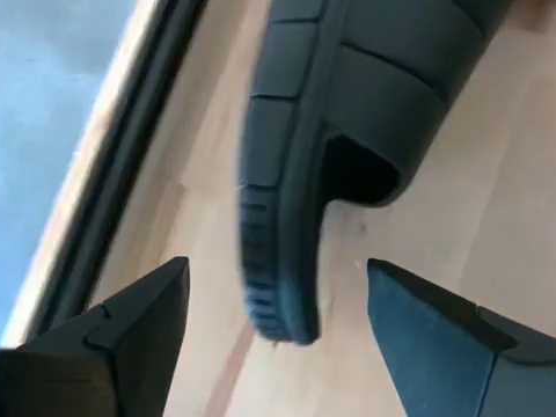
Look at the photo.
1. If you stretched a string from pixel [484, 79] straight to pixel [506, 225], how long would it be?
7.8cm
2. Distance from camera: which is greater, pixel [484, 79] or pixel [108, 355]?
pixel [484, 79]
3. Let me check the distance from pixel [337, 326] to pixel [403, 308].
12.3cm
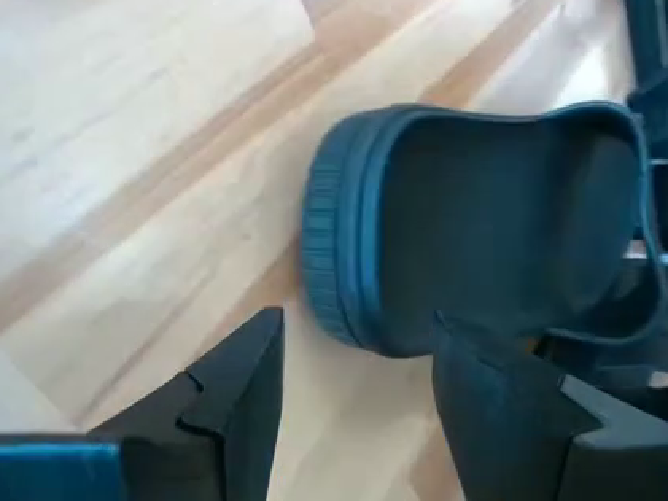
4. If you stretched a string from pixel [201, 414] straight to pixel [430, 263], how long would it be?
12.6cm
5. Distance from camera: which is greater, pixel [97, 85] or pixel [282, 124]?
pixel [282, 124]
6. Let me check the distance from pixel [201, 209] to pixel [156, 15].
4.6cm
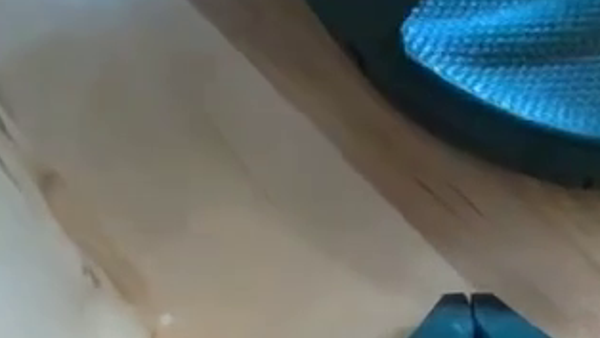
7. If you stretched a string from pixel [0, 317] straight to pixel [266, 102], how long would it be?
6.7cm
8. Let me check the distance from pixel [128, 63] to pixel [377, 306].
7.5cm
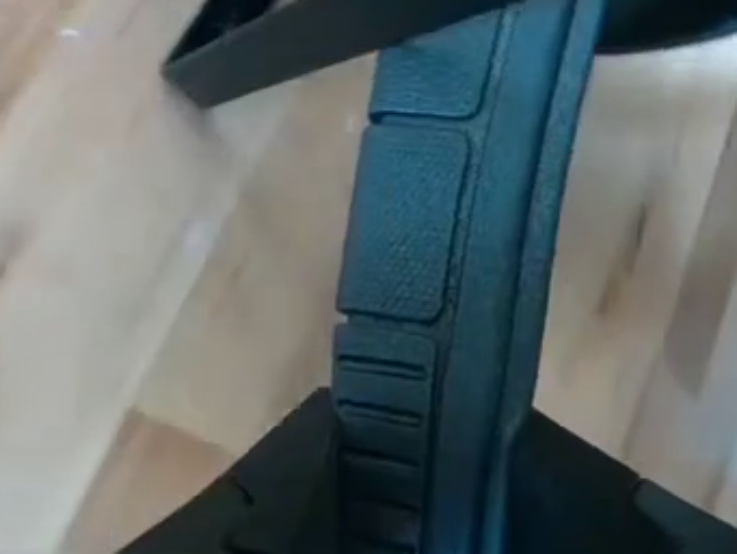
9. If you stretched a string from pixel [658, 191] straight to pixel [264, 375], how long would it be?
17.4cm
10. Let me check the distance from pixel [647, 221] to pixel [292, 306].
15.6cm
